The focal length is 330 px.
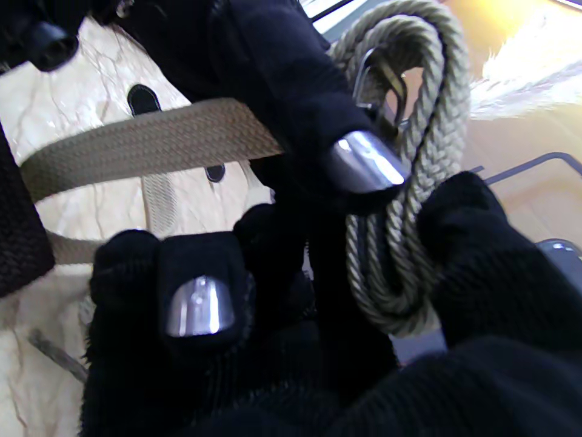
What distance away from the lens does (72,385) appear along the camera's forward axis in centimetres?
20.1

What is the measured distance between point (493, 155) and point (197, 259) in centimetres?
51.8

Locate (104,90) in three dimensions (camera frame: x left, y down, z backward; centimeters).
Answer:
(19.5, -13.3, -33.7)

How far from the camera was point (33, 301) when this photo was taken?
19.7cm

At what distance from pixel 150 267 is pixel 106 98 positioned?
1.088ft

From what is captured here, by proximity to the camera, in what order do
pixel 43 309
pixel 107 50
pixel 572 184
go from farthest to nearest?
pixel 572 184 → pixel 107 50 → pixel 43 309

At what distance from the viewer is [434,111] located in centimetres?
9.1

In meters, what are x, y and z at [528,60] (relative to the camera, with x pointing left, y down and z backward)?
(-0.388, -0.258, -0.548)

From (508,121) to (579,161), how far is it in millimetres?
118

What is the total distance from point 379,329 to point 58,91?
322 millimetres

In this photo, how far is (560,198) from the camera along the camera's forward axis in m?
0.40

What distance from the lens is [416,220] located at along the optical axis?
8.9 cm

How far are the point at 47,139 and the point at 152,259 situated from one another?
239 millimetres

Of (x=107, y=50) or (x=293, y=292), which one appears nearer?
(x=293, y=292)

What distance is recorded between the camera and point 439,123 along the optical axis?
9.0cm

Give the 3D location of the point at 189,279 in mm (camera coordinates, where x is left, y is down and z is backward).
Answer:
(22, 13, -71)

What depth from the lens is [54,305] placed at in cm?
20.9

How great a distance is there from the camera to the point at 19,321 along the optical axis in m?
0.19

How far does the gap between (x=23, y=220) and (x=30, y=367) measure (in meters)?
0.09

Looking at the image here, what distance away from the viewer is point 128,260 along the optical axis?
3.14 inches

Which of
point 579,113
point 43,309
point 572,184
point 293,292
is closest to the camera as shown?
point 293,292

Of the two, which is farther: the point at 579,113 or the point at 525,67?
the point at 525,67

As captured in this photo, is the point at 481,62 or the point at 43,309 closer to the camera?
the point at 43,309
